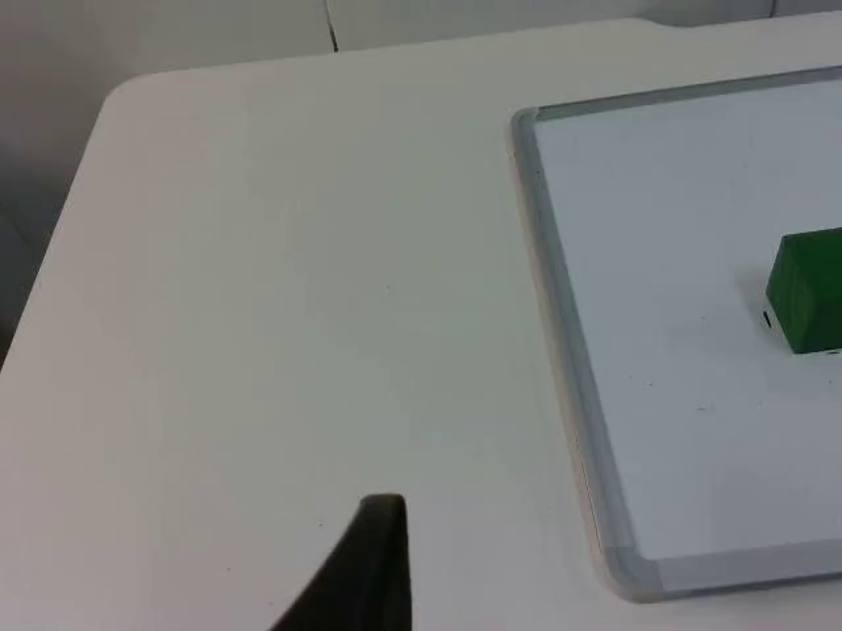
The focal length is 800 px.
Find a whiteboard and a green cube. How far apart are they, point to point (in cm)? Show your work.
Whiteboard: pixel (674, 193), depth ≈ 55.1 cm
Green cube: pixel (805, 283), depth ≈ 42.8 cm
Gap across the image ≈ 7.5 cm
Depth gap = 55.1 − 42.8 = 12.3 cm
Straight-line distance = √(gap across the image² + depth gap²) = √(7.5² + 12.3²) = 14.4 cm
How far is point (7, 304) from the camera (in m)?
0.927
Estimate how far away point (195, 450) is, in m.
0.459
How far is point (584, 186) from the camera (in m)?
0.566
